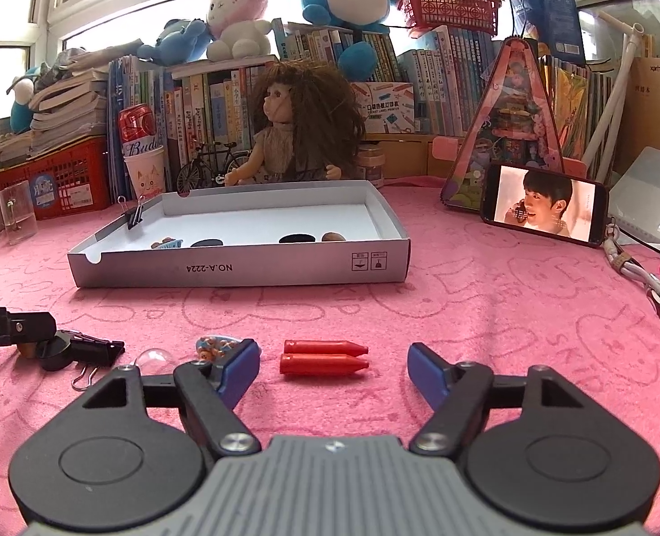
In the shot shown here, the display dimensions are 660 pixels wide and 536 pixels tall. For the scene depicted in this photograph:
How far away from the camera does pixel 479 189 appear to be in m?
0.411

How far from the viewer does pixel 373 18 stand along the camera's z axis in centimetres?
55.1

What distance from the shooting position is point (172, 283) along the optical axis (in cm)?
25.0

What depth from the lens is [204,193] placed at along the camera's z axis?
17.56 inches

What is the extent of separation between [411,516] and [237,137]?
0.653 metres

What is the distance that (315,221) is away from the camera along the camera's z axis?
39.3 cm

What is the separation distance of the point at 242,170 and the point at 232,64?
0.232 metres

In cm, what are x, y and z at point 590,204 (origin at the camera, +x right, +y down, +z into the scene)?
(31.4, -7.6, 31.1)

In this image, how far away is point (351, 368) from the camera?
16.6cm

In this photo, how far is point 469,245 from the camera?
1.060ft

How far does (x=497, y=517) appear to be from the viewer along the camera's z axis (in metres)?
0.035

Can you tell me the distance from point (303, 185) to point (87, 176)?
468 millimetres

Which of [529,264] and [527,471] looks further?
[529,264]

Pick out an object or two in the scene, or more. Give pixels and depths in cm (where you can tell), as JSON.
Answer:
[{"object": "white cardboard box", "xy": [241, 271], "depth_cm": 24.7}, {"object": "doll", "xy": [299, 127], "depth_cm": 46.4}, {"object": "phone", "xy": [542, 203], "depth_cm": 34.6}, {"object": "clear dome", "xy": [153, 356]}, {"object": "bear hair clip", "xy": [217, 343], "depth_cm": 17.3}, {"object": "binder clip", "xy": [92, 349], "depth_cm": 15.9}]

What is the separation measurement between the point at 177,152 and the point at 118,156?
5.05 inches

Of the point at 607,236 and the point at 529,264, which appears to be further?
the point at 607,236

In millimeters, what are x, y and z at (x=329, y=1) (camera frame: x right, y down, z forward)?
(-4, -511, 493)
